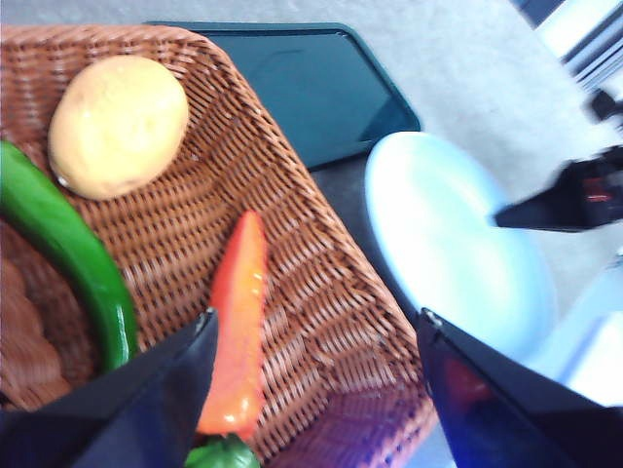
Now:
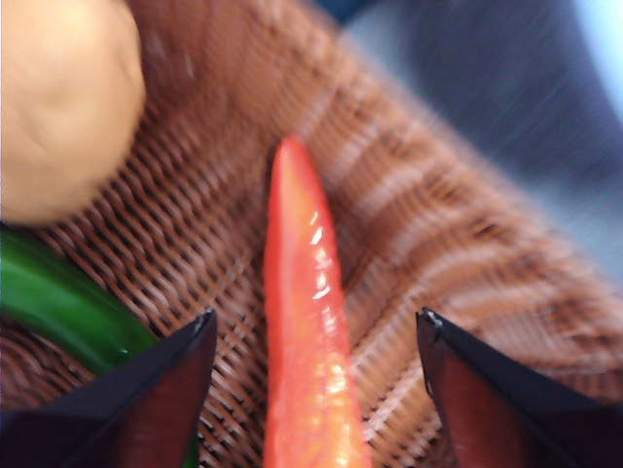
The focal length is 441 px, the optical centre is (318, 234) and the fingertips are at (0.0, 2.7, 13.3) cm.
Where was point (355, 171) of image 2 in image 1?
[291, 237]
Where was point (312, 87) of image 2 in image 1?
[282, 181]
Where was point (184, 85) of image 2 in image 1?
[191, 163]
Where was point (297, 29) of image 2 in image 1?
[284, 150]
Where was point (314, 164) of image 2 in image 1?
[265, 229]
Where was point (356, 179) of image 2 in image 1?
[290, 243]
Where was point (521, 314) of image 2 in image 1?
[363, 351]
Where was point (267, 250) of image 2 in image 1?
[220, 271]
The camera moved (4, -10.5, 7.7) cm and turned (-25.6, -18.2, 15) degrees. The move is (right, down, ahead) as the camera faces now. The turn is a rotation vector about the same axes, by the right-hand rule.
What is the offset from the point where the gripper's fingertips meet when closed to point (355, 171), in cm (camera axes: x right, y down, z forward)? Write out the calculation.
Match in image 1: (291, 237)
Lens distortion: small
Corrected for the turn = (291, 237) rotated by (25.6, 18.2, -15) degrees = (412, 11)
Disparity in y = 11 − 171 = -160 px
Pixels from centre = 11 − 234 = -223 px
Depth = (focal length × move down − pixels from centre × move ahead) / disparity = (441 × (-10.5) − (-223) × 7.7) / (-160) = (-4630.5 − (-1717.1)) / (-160) = -2913.4 / (-160) = 18.2 cm
Right of the camera = (x − centre x) × depth / focal length = (355 − 318) × 18.2 / 441 = 1.5 cm
Down from the camera = (y − centre y) × depth / focal length = (171 − 234) × 18.2 / 441 = -2.6 cm
Offset = (right, down, depth) − fingertips = (1.5, -2.6, 18.2) − (0.0, 2.7, 13.3) = (1.5, -5.3, 4.9) cm
Between the fingers? no
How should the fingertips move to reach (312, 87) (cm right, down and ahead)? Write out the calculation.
Match in image 1: (282, 181)
Lens distortion: small
Corrected for the turn = (282, 181) rotated by (25.6, 18.2, -15) degrees = (386, -56)
Disparity in y = -56 − 87 = -143 px
Pixels from centre = -56 − 234 = -290 px
Depth = (focal length × move down − pixels from centre × move ahead) / disparity = (441 × (-10.5) − (-290) × 7.7) / (-143) = (-4630.5 − (-2233)) / (-143) = -2397.5 / (-143) = 16.8 cm
Right of the camera = (x − centre x) × depth / focal length = (312 − 318) × 16.8 / 441 = -0.2 cm
Down from the camera = (y − centre y) × depth / focal length = (87 − 234) × 16.8 / 441 = -5.6 cm
Offset = (right, down, depth) − fingertips = (-0.2, -5.6, 16.8) − (0.0, 2.7, 13.3) = (-0.2, -8.3, 3.5) cm
Between the fingers? no
